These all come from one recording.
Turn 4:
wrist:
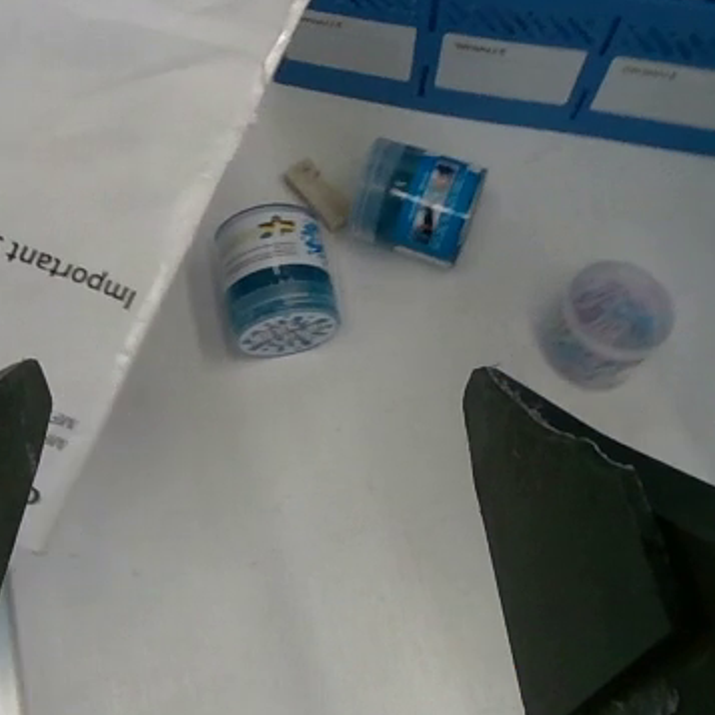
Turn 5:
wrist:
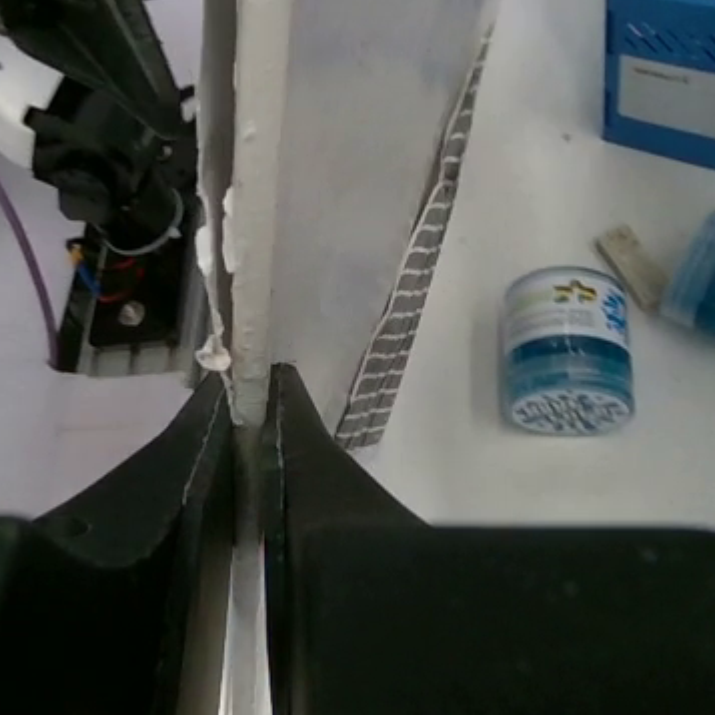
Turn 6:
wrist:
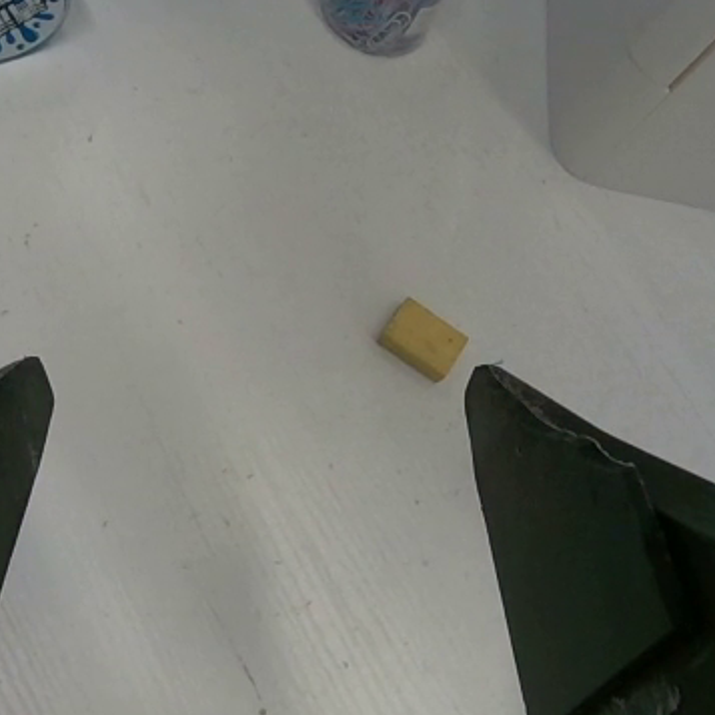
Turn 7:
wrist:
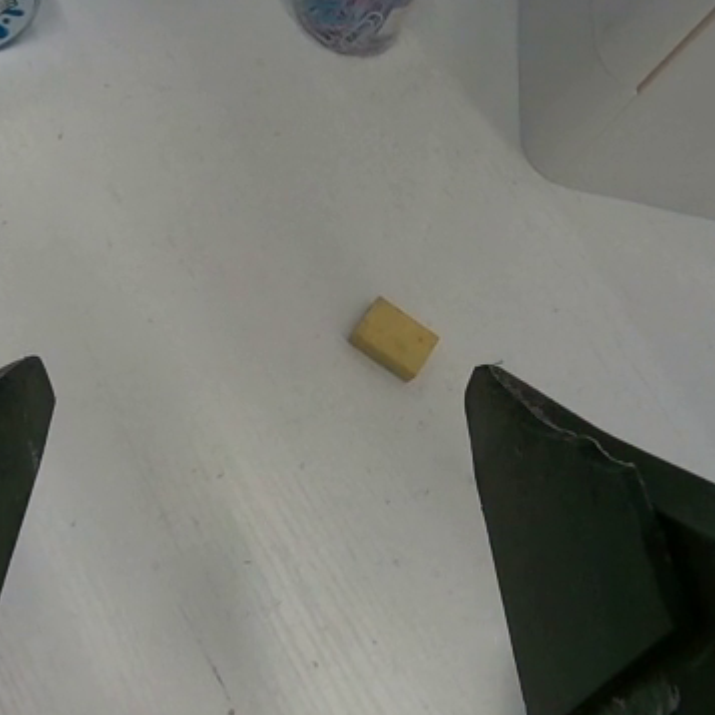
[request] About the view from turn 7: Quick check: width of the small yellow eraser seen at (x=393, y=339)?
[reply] 0.033 m
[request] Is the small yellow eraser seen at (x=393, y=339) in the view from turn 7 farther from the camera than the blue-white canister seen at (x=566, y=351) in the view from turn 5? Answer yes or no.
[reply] No
